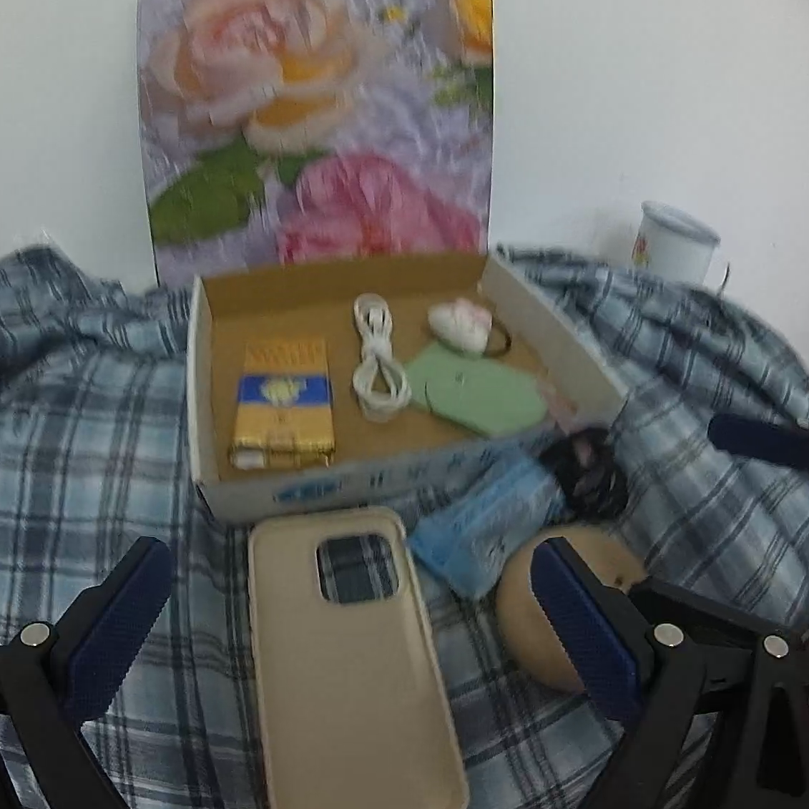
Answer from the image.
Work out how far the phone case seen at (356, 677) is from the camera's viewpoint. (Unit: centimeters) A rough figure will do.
15 centimeters, roughly.
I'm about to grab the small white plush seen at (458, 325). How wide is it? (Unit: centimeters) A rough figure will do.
Approximately 5 centimeters.
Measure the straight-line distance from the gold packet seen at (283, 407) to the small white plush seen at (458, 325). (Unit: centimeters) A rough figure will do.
roughly 13 centimeters
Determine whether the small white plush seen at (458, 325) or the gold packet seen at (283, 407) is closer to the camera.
The nearer one is the gold packet.
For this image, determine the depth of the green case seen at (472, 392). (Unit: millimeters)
It's roughly 266 millimeters from the lens.
